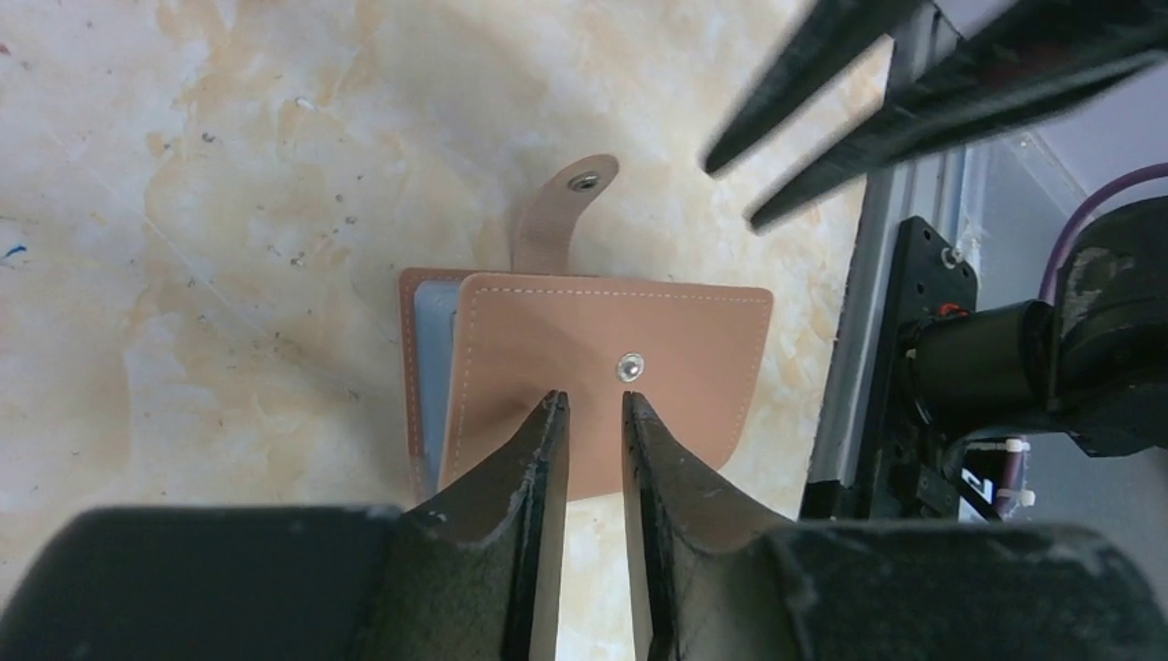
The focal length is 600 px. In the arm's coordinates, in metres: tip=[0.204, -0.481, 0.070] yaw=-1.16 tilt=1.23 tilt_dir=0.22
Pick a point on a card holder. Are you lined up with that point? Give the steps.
Card holder: at (513, 336)
Going straight down, the gripper lands at: (510, 435)
Gap right in the image ~ -0.020 m
Gap up in the image ~ 0.017 m
Image right, in the arm's axes = (cos(yaw), sin(yaw)) = (cos(-1.16), sin(-1.16)) = (0.399, -0.917)
Image up, in the arm's axes = (-sin(yaw), cos(yaw)) = (0.917, 0.399)
Move = gap right * image right + gap up * image up = -0.020 * (0.399, -0.917) + 0.017 * (0.917, 0.399) = (0.008, 0.025) m
New position = tip + move = (0.204, -0.481) + (0.008, 0.025) = (0.212, -0.456) m
Distance to move = sqrt(0.008**2 + 0.025**2) = 0.026 m
Lined up (within 0.02 m)? 0.026 >= 0.02, so no
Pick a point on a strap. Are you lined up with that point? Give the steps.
Strap: at (541, 240)
Going straight down, the gripper lands at: (510, 435)
Gap right in the image ~ 0.007 m
Gap up in the image ~ 0.072 m
Image right, in the arm's axes = (cos(yaw), sin(yaw)) = (cos(-1.16), sin(-1.16)) = (0.399, -0.917)
Image up, in the arm's axes = (-sin(yaw), cos(yaw)) = (0.917, 0.399)
Move = gap right * image right + gap up * image up = 0.007 * (0.399, -0.917) + 0.072 * (0.917, 0.399) = (0.069, 0.022) m
New position = tip + move = (0.204, -0.481) + (0.069, 0.022) = (0.273, -0.459) m
Distance to move = sqrt(0.069**2 + 0.022**2) = 0.072 m
Lined up (within 0.02 m)? 0.072 >= 0.02, so no
